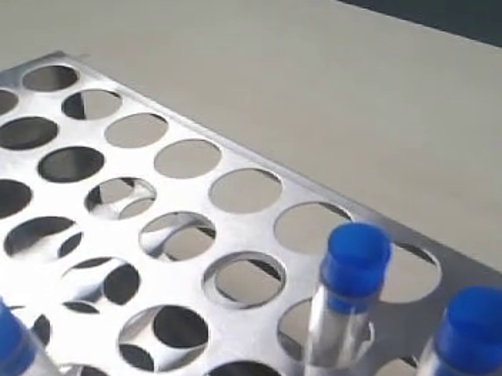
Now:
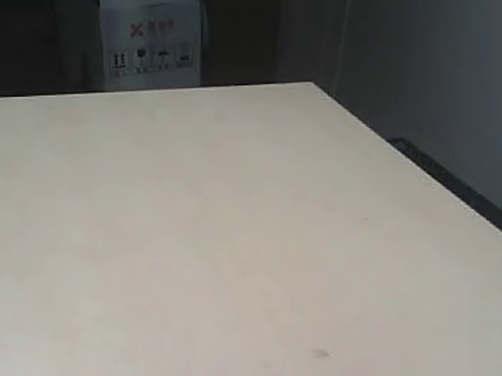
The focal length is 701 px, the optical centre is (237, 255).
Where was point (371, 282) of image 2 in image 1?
[113, 12]
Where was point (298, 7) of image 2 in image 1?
out of view
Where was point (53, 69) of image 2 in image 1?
out of view
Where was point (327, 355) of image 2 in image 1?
[87, 56]
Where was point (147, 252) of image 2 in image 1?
out of view
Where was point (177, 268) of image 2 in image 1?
out of view
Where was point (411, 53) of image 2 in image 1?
out of view
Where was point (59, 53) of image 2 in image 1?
out of view
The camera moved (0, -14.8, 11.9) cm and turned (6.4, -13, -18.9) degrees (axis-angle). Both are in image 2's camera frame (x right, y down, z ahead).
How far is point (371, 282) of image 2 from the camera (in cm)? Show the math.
In image 1: (113, 12)
Lens distortion: small
Without the rotation = (113, 12) rotated by (-6.4, 13, 18.9) degrees = (342, 96)
Shift in y = 96 - 282 = -186 px
Pixels from centre = 96 - 255 = -159 px
Depth = (focal length * move down - pixels from centre * move ahead) / shift = (701 * (-14.8) - (-159) * 11.9) / (-186) = (-10374.8 - (-1892.1)) / (-186) = -8482.7 / (-186) = 45.6 cm
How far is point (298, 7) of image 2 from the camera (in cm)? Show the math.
In image 1: out of view, so can't triangulate
Estimated depth ~ 152.4 cm
